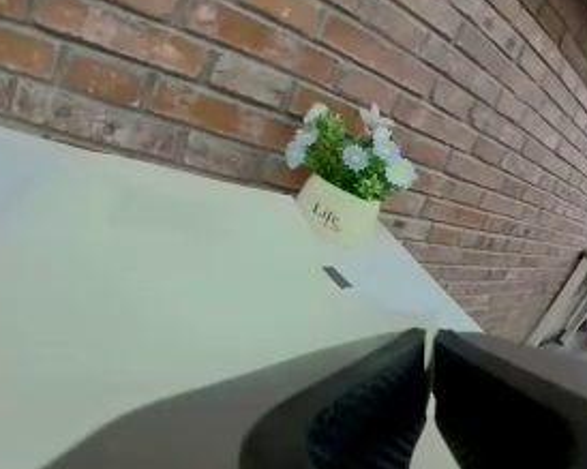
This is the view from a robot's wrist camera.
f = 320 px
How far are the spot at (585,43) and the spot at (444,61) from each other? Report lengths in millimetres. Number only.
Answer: 527
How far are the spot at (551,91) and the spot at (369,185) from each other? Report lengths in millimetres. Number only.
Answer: 649
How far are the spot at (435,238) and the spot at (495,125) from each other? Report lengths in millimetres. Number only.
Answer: 319
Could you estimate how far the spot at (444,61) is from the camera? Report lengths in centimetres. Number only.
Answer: 49.1
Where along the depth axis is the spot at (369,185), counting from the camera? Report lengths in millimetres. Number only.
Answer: 411
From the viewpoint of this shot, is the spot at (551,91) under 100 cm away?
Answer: Yes.
